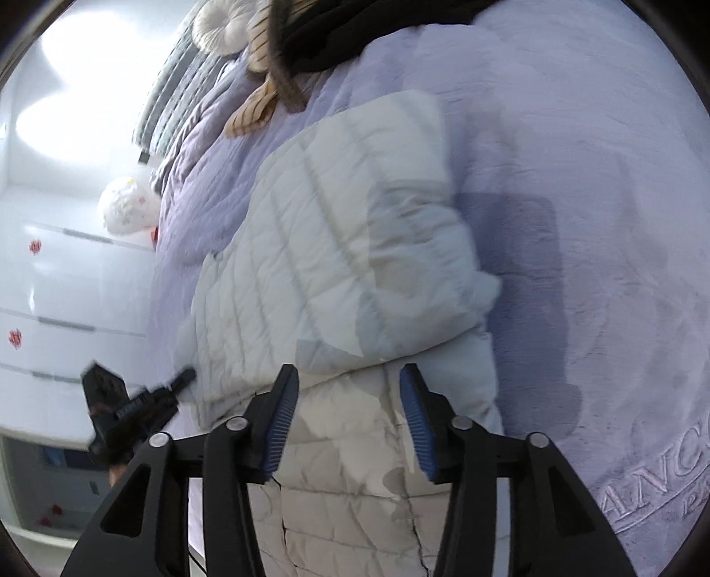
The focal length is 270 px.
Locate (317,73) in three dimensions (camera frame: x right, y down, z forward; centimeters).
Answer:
(-4.1, -32.7, 28.5)

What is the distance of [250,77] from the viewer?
1.397 ft

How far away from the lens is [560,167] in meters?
0.096

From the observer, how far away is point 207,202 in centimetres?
56.5

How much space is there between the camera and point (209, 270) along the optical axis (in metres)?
0.358

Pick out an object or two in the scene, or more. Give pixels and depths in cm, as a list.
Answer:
- jacket [346,249]: 14.8 cm

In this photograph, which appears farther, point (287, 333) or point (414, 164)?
point (287, 333)

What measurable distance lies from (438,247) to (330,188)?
0.088 meters

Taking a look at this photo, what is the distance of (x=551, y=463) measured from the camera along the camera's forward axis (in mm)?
51

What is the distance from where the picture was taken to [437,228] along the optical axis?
11.9cm

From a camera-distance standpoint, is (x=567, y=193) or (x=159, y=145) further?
(x=159, y=145)

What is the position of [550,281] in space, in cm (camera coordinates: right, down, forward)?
(9.5, -1.0, 10.2)

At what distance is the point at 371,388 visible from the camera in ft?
0.447

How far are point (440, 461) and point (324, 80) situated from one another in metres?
0.412

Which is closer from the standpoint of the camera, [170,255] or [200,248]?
[200,248]

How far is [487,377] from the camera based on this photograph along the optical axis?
104mm

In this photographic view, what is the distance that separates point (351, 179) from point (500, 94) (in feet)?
0.400

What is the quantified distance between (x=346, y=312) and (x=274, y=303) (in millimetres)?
69
